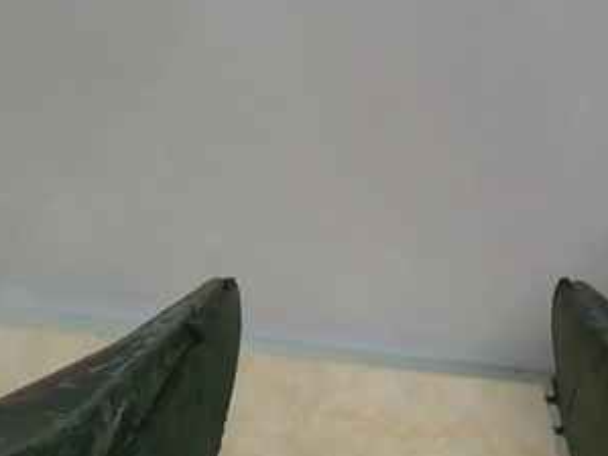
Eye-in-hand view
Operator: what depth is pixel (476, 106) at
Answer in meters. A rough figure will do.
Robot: roughly 0.47 meters
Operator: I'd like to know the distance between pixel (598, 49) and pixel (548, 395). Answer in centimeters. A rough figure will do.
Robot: roughly 35 centimeters
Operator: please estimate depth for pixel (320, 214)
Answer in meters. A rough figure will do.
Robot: roughly 0.54 meters
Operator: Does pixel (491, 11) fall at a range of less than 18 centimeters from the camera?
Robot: no
